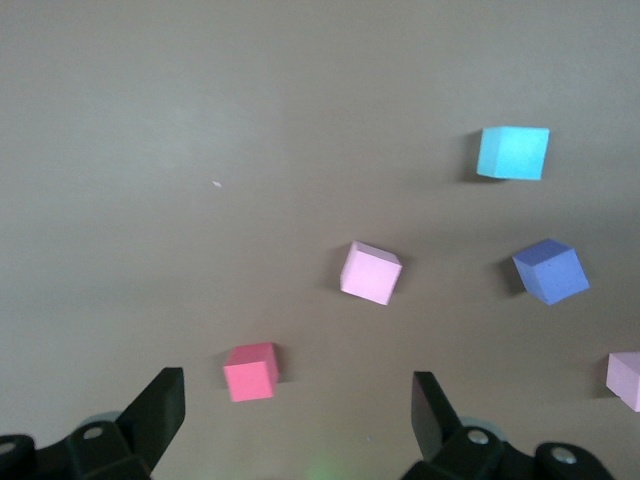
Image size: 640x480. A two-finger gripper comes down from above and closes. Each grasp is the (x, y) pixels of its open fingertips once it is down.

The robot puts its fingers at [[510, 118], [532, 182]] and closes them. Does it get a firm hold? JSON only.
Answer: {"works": true}

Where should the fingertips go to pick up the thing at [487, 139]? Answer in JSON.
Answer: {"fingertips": [[496, 183], [515, 120]]}

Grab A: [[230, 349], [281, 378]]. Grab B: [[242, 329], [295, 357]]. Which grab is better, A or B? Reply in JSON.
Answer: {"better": "A", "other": "slips"}

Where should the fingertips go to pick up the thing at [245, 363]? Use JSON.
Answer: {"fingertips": [[228, 353], [280, 380]]}

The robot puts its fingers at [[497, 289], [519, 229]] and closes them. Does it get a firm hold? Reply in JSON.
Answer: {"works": false, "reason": "misses"}

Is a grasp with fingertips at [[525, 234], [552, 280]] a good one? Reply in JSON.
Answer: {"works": false, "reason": "finger_hits_object"}

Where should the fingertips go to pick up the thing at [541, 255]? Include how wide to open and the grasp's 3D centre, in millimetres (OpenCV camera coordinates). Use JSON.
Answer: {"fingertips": [[528, 295], [570, 245]], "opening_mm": 89, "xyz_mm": [317, 38, 540]}

